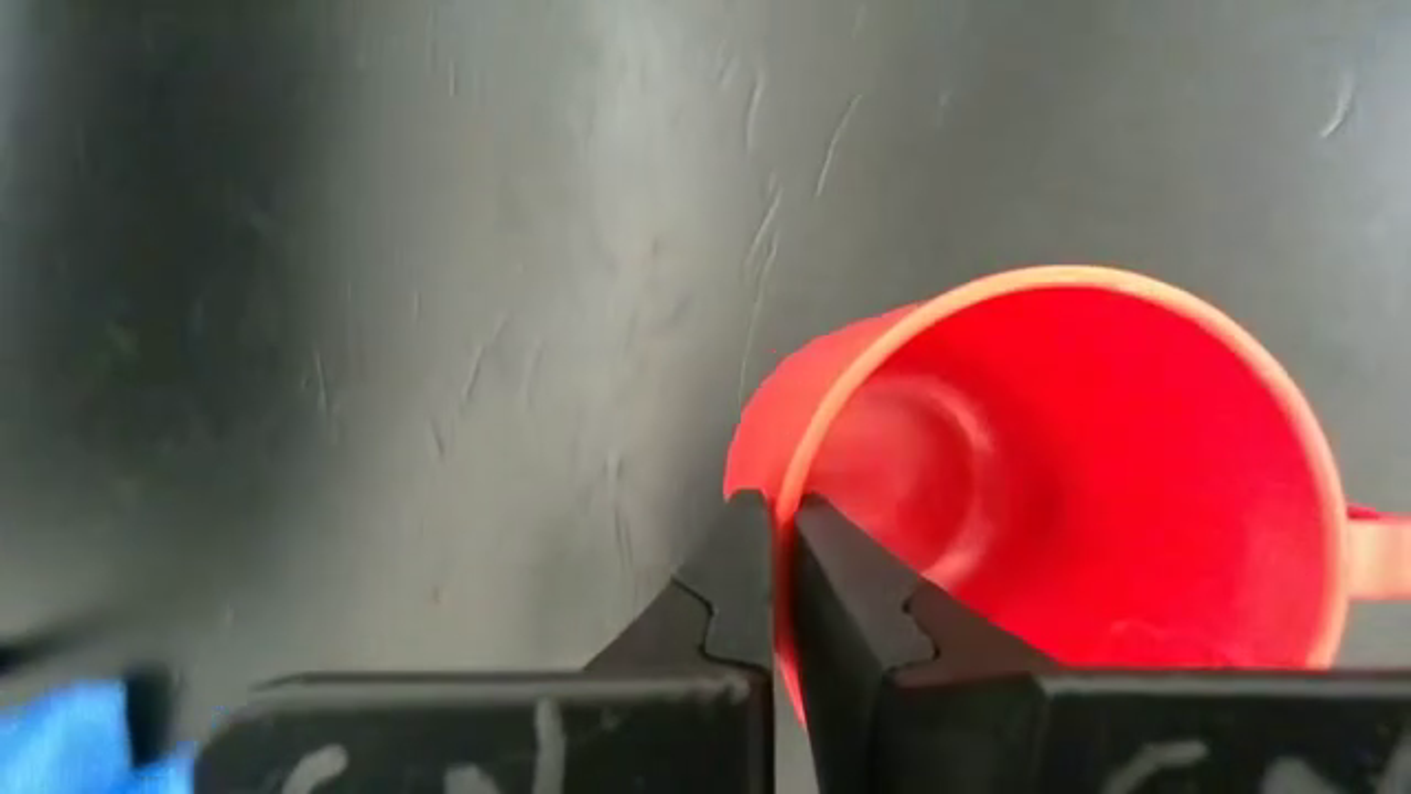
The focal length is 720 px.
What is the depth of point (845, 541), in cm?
8.6
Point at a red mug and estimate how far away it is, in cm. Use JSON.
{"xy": [1054, 431], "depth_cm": 14.7}
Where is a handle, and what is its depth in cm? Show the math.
Position in the image: (1370, 574)
Edges: (1377, 512), (1377, 598)
Size in the image = 598 - 512 = 86 px
Real size ≈ 1.3 cm
Depth = focal length * real size / size in the image = 720 * 1.3 / 86 = 10.9 cm
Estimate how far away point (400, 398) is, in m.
0.200
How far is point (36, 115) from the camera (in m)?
0.210
